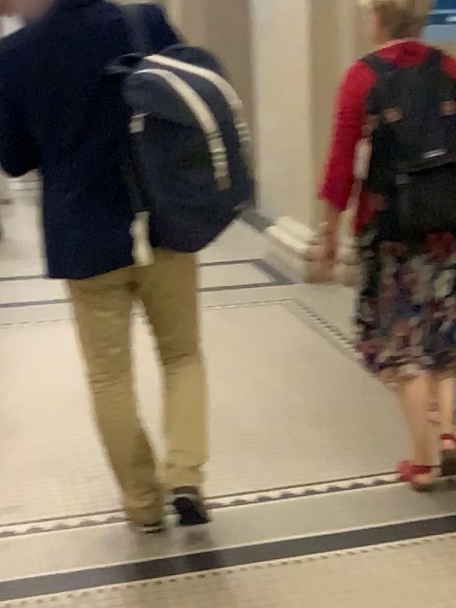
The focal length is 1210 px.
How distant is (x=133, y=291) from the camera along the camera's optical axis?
3.47 m

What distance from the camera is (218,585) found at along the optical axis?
10.7ft

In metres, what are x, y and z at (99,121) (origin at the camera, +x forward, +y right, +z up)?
(3.23, -0.33, 0.47)

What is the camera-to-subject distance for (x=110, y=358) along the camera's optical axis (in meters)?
3.51

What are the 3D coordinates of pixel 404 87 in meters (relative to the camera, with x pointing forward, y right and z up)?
(3.49, 0.50, 0.61)

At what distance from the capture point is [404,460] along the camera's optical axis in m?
3.95

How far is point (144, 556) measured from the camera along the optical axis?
11.2ft

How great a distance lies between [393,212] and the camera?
11.4 ft

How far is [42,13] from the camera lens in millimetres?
3312

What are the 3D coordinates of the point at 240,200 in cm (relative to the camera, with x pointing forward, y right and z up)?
(326, 3, 27)

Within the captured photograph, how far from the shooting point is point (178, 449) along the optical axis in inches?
139

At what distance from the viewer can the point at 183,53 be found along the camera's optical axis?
3.19 m
